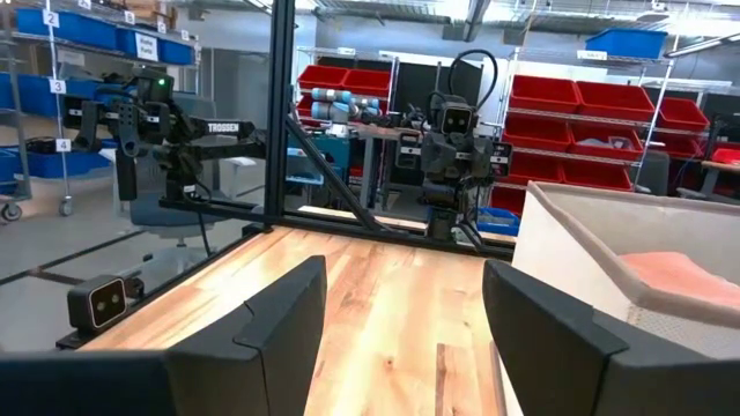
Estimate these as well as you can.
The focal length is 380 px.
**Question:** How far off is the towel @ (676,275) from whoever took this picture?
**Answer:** Somewhere near 0.33 meters.

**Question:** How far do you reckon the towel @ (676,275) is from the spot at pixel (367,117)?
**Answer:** Around 2.58 meters, point to point.

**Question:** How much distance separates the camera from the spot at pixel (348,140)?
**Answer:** It's about 2.69 meters away.

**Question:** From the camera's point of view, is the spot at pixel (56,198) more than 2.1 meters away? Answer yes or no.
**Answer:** yes

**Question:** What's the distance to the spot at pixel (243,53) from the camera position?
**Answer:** The depth is 4.59 meters.

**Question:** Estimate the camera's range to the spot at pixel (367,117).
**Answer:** About 2.78 meters.

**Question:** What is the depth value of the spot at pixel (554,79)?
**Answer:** Close to 3.27 meters.

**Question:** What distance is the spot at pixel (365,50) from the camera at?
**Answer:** That's 4.97 meters.

